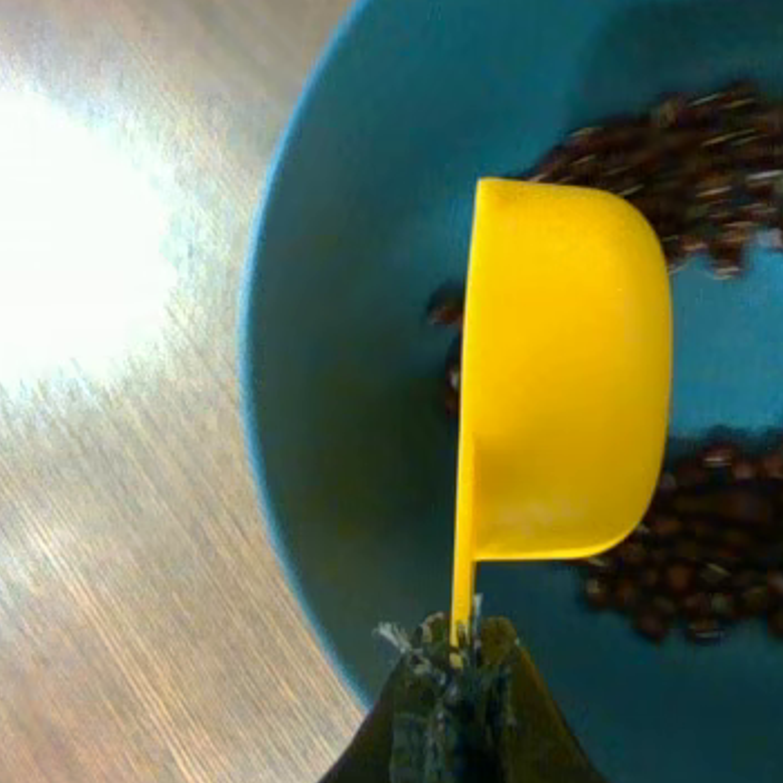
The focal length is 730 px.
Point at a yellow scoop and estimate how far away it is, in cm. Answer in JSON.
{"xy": [567, 282], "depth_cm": 10.3}
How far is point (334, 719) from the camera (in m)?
0.24
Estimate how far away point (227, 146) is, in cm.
24.4
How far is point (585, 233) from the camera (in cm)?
10.7
